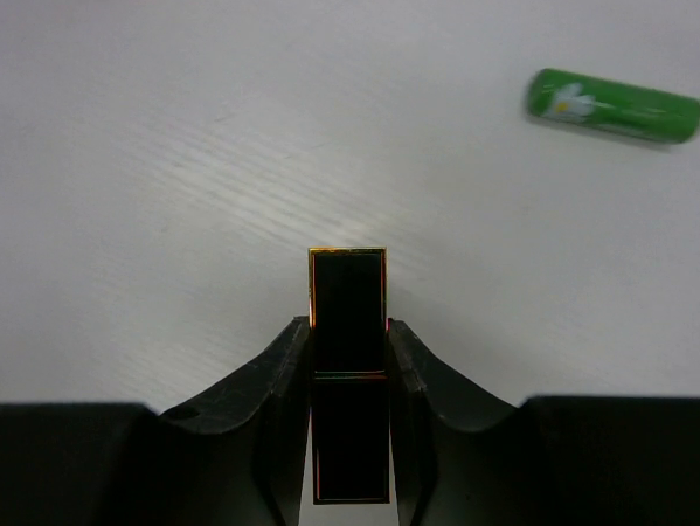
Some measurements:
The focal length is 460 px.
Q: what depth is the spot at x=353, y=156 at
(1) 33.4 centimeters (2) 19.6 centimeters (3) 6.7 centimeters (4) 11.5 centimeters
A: (2)
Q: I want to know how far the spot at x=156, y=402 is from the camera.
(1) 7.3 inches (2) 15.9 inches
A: (1)
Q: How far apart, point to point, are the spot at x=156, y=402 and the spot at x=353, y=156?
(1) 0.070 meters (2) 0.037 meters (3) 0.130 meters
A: (3)
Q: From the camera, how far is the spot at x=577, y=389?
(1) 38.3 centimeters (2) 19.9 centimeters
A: (2)
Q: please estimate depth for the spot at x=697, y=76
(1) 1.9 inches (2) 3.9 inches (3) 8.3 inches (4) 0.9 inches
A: (3)
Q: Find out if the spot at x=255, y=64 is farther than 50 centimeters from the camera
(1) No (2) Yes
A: (1)
